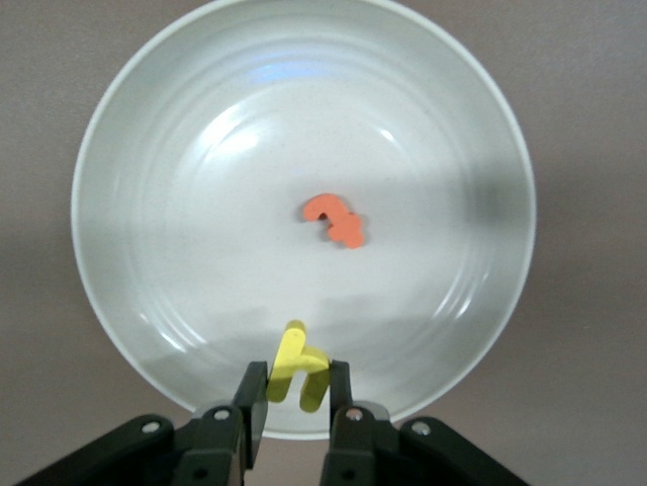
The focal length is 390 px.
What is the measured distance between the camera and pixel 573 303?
205mm

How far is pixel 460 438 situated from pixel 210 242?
0.133 m

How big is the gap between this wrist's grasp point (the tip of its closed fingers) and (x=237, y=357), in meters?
0.048

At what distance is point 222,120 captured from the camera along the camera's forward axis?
0.173 meters

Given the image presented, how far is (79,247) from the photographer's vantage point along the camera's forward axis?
163mm

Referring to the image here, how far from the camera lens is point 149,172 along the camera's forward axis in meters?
0.172

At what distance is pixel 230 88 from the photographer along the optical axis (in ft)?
0.552

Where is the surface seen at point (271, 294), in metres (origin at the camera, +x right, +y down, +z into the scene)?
(-0.027, 0.024, 0.194)

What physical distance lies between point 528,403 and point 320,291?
0.136 meters

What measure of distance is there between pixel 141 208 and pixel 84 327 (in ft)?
0.252

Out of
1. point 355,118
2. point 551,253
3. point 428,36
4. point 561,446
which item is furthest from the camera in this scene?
point 561,446

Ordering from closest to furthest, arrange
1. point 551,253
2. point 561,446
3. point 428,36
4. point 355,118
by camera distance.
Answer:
point 428,36 → point 355,118 → point 551,253 → point 561,446

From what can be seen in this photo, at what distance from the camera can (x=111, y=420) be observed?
0.701ft

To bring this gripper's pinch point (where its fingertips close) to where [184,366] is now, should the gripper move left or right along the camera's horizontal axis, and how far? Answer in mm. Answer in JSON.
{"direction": "left", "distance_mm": 58}

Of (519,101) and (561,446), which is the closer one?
(519,101)

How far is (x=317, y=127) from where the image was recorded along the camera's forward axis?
176 millimetres

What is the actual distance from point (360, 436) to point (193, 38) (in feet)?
0.502

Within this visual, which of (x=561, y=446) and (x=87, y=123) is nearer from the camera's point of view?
(x=87, y=123)

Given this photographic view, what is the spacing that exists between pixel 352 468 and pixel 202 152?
0.141 metres

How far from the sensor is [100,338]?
202mm

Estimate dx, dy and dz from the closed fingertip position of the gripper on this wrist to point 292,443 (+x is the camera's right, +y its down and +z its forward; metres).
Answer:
(-0.008, 0.053, 0.057)

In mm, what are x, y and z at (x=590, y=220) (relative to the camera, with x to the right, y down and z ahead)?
(133, -12, 195)

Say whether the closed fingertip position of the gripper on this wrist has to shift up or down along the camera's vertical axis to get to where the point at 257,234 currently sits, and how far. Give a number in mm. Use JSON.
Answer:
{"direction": "up", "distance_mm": 65}

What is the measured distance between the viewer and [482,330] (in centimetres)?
18.5

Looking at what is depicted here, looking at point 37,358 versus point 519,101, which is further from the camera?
point 37,358

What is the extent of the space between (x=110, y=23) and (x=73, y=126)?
0.158 feet

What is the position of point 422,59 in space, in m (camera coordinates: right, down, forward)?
(0.039, -0.076, 0.159)
